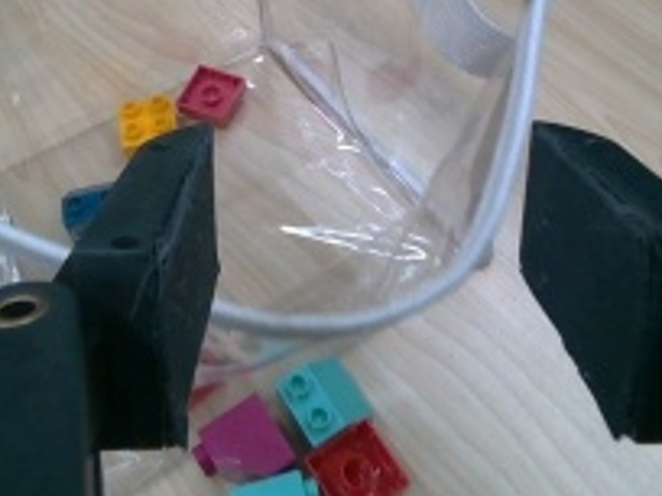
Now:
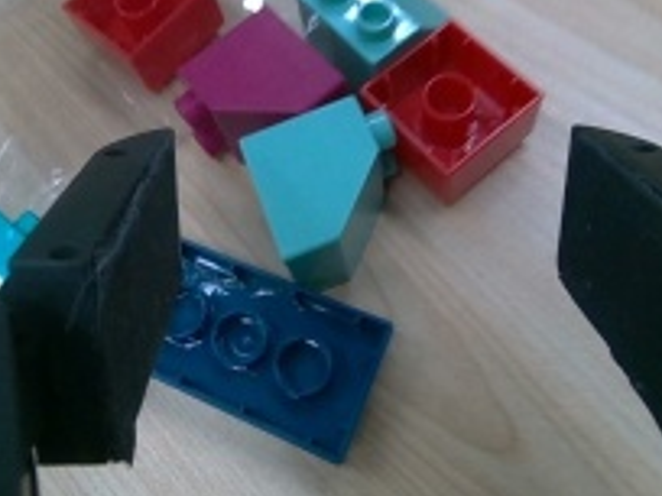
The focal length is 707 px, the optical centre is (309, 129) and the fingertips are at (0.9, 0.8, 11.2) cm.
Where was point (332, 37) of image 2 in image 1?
[293, 423]
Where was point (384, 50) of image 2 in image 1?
[322, 438]
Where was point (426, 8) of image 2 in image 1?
[352, 406]
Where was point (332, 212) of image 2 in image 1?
out of view
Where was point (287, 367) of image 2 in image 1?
out of view
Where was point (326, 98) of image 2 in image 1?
[283, 469]
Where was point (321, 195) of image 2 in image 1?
out of view
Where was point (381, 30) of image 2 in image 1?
[322, 427]
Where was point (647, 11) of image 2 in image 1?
[491, 412]
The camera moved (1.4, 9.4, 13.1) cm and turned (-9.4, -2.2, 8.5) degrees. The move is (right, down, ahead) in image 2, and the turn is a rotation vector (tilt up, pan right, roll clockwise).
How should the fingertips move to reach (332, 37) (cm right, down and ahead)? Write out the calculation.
In image 1: (293, 423)
Lens distortion: small
Without the rotation = (293, 423) rotated by (9.4, 2.2, -8.5) degrees = (353, 292)
Disparity in y = 292 - 37 = 255 px
Pixels from centre = 292 - 129 = 163 px
Depth = (focal length × move down - pixels from centre × move ahead) / disparity = (707 × 9.4 - 163 × 13.1) / 255 = (6645.8 - 2135.3) / 255 = 4510.5 / 255 = 17.7 cm
Right of the camera = (x - centre x) × depth / focal length = (332 - 309) × 17.7 / 707 = 0.6 cm
Down from the camera = (y - centre y) × depth / focal length = (37 - 129) × 17.7 / 707 = -2.3 cm
Offset = (right, down, depth) - fingertips = (0.6, -2.3, 17.7) - (0.9, 0.8, 11.2) = (-0.3, -3.1, 6.5) cm
Between the fingers? no
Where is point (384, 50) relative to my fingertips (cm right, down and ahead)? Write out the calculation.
In image 1: (322, 438)
Lens distortion: small
Without the rotation = (322, 438) rotated by (9.4, 2.2, -8.5) degrees = (383, 302)
Disparity in y = 302 - 50 = 252 px
Pixels from centre = 302 - 129 = 173 px
Depth = (focal length × move down - pixels from centre × move ahead) / disparity = (707 × 9.4 - 173 × 13.1) / 252 = (6645.8 - 2266.3) / 252 = 4379.5 / 252 = 17.4 cm
Right of the camera = (x - centre x) × depth / focal length = (384 - 309) × 17.4 / 707 = 1.8 cm
Down from the camera = (y - centre y) × depth / focal length = (50 - 129) × 17.4 / 707 = -1.9 cm
Offset = (right, down, depth) - fingertips = (1.8, -1.9, 17.4) - (0.9, 0.8, 11.2) = (0.9, -2.7, 6.2) cm
Between the fingers? no
